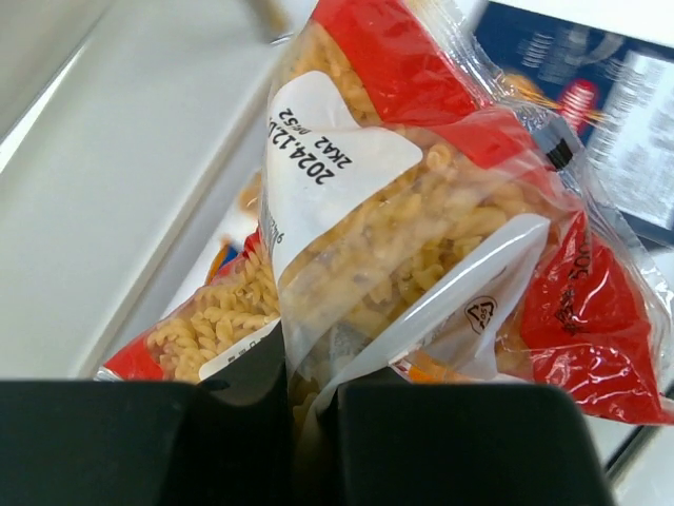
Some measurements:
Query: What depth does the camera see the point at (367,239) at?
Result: It's 8.8 cm away.
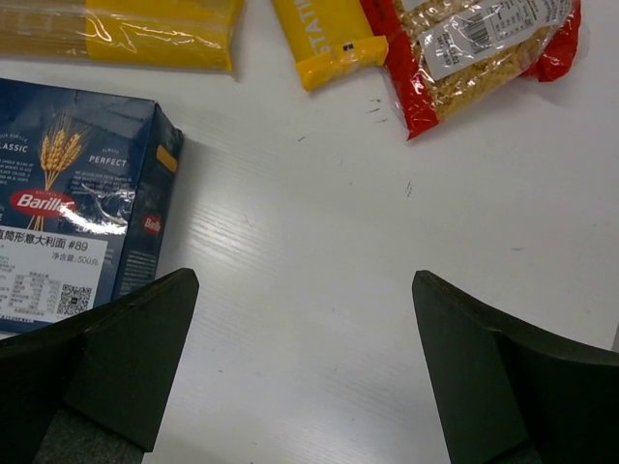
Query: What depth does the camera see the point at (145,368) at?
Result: It's 10.7 cm away.
